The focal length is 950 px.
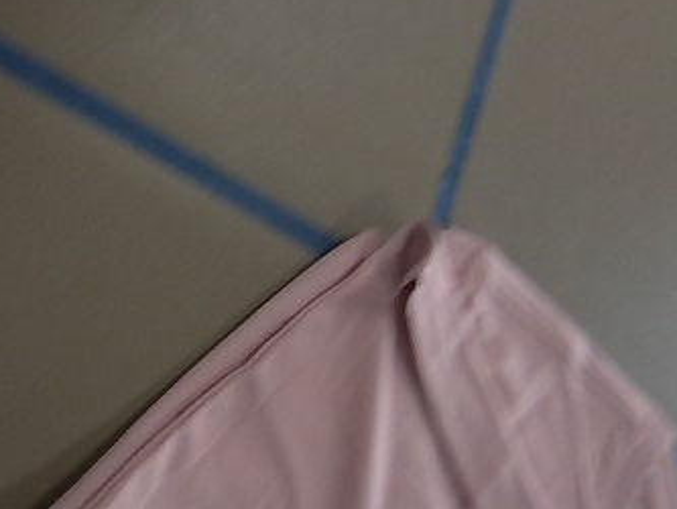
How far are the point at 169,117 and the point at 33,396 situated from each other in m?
0.099

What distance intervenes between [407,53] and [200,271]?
12.6cm

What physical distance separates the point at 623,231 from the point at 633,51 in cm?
8.5

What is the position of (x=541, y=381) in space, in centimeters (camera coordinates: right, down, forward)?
(8.6, 5.4, 41.0)

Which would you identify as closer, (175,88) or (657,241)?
(175,88)

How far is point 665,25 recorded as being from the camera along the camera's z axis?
475 mm

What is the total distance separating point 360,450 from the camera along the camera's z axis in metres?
0.348

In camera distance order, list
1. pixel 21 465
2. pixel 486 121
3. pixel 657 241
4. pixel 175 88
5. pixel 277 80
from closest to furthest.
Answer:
pixel 21 465
pixel 175 88
pixel 277 80
pixel 486 121
pixel 657 241

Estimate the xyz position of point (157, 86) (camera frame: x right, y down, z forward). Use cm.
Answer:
(-5.9, -5.4, 30.4)

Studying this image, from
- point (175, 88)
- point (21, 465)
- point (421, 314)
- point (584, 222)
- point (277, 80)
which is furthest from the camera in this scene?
point (584, 222)

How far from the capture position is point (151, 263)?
30.0cm

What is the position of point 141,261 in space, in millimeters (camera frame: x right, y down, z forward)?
(-63, 2, 298)

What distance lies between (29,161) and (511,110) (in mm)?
212

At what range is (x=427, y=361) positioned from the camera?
367mm

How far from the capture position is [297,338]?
1.091ft

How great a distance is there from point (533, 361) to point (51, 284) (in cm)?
21.5

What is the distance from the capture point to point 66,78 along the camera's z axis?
0.285 m

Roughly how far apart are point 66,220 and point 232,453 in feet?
0.313

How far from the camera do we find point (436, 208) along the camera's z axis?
378 mm

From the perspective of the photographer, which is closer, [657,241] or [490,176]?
[490,176]

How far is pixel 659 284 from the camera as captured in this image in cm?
46.2

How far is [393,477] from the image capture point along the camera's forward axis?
35.5 centimetres
